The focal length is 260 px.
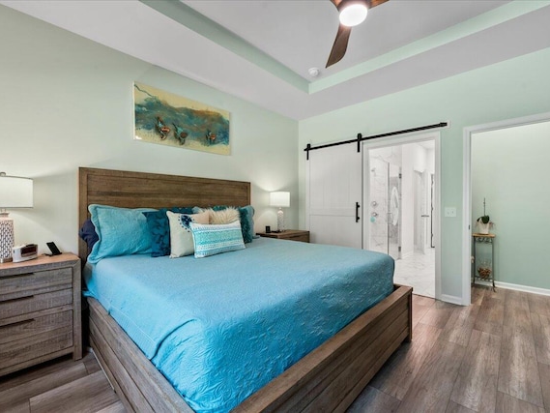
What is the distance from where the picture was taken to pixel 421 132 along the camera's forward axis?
10.7 feet

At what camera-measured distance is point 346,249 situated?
2.35 metres

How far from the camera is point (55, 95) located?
7.27ft

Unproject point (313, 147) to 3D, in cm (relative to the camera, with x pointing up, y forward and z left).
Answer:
(99, 441, -65)

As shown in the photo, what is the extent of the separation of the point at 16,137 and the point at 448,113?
13.9 ft

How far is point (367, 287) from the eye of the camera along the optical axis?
5.80 ft

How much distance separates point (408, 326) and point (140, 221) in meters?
2.39

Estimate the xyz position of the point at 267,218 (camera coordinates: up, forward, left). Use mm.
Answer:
(-182, 4098, 121)

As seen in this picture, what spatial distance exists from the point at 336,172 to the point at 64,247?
11.4 feet

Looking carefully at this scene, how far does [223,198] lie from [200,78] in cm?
146

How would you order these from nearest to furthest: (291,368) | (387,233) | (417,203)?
(291,368), (387,233), (417,203)

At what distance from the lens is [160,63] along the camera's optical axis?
2.76 metres

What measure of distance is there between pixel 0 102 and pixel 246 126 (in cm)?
244

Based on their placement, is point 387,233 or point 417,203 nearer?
point 387,233

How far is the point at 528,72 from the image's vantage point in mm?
2612

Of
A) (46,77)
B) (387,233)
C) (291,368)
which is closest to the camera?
(291,368)

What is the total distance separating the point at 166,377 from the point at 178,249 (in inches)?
44.8

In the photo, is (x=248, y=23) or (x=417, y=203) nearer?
(x=248, y=23)

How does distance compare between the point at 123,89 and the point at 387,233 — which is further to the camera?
the point at 387,233

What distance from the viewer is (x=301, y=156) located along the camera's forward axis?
4.63 m

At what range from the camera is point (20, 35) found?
2.07 meters

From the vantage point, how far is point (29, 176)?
210cm

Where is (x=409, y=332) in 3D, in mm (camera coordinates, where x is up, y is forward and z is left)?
(-1035, 2150, -1106)
